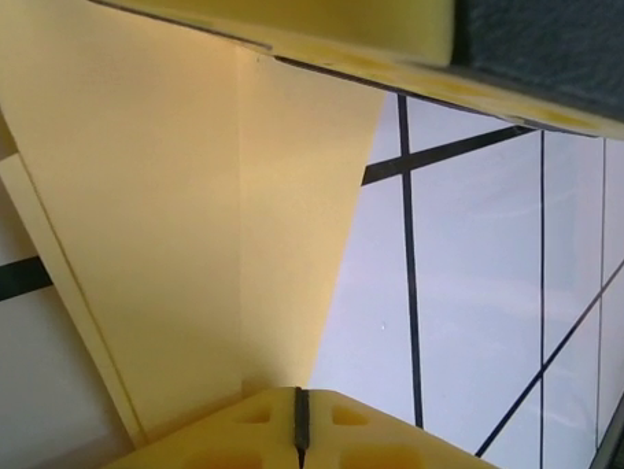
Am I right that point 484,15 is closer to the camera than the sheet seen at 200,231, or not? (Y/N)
Y.
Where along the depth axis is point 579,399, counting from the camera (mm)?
282 mm.
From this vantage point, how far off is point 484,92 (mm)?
47 mm.
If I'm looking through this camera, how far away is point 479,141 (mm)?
159 mm.
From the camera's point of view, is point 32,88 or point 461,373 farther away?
Point 461,373.
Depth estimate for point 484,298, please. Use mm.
172 mm.
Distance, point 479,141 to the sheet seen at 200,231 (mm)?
104 mm.
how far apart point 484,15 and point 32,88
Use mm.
50 mm.
